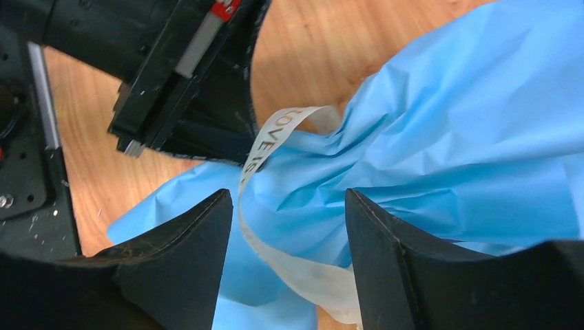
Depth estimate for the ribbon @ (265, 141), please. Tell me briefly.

About 17.7 cm from the camera.

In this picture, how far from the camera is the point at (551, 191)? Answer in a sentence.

The camera is 16.3 cm from the point at (551, 191).

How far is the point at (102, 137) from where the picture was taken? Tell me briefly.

About 27.1 cm.

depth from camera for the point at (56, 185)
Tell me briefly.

Approximately 26.7 cm.

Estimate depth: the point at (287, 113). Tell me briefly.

Close to 19.1 cm.

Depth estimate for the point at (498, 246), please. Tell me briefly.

Looks like 18.2 cm.

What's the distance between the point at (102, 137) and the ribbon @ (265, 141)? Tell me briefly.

~18.5 cm

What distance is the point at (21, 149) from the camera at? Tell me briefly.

Looks like 26.8 cm.

